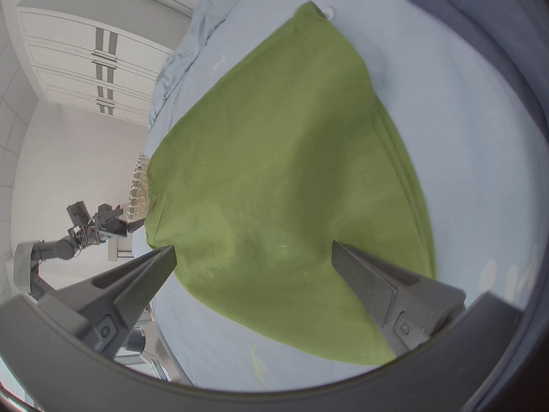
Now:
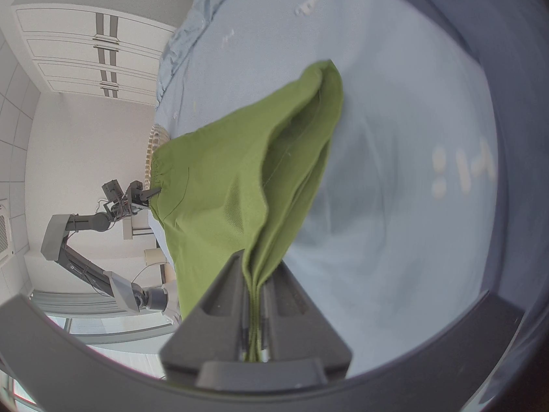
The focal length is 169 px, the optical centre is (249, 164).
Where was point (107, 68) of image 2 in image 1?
[104, 85]
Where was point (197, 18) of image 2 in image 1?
[191, 42]
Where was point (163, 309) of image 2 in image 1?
[140, 351]
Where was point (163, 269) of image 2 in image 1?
hidden
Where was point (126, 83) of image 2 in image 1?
[122, 102]
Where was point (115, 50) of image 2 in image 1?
[113, 68]
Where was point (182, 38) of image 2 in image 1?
[176, 62]
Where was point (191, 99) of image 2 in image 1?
hidden
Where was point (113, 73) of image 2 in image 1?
[110, 91]
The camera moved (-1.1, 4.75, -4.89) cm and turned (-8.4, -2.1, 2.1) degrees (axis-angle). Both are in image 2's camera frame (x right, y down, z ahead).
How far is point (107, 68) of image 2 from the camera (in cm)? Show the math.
Same point in image 1: (104, 85)
Lens distortion: too large to triangulate
Estimated depth ≈ 130.0 cm
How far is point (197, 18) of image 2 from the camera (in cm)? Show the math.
Same point in image 1: (191, 42)
Lens distortion: too large to triangulate
Estimated depth ≈ 48.5 cm
